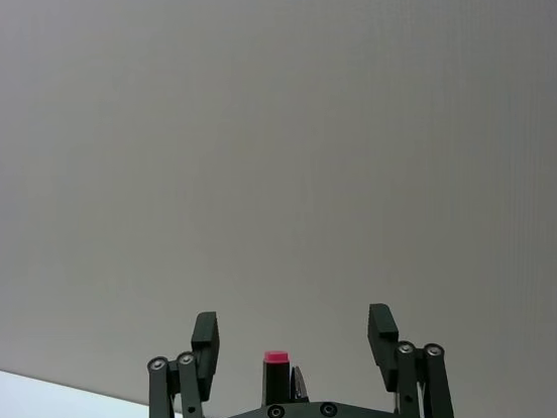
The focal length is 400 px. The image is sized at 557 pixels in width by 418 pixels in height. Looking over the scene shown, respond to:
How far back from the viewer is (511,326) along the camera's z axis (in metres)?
0.259

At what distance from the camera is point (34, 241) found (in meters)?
0.434

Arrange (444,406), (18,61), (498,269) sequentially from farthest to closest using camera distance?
(18,61) > (498,269) > (444,406)

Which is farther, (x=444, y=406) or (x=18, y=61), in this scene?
(x=18, y=61)

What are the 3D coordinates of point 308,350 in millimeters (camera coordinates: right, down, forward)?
(25, 118, 330)

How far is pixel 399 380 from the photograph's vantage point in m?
0.134

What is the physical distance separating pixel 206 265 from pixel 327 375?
5.43 inches

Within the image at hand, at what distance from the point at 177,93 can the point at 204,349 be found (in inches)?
8.91

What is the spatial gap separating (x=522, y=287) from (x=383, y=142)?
12.8 centimetres

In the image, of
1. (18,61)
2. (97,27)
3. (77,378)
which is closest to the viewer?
(97,27)

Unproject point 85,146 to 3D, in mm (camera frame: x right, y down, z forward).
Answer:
(-179, -58, 369)

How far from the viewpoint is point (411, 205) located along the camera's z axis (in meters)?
0.266

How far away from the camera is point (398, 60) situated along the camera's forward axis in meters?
0.245

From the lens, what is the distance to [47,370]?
48.9 cm

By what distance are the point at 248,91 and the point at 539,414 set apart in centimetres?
30.2

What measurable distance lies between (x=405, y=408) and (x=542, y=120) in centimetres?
18.7

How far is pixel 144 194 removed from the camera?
1.167 ft

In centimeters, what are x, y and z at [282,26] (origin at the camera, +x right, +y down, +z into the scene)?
(0.2, -12.4, 26.8)

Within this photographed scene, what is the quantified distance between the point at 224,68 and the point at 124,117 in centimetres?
10.8

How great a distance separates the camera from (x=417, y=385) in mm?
131

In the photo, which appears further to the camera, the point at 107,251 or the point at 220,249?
the point at 107,251

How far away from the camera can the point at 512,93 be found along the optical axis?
8.87 inches

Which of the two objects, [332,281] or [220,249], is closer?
[332,281]
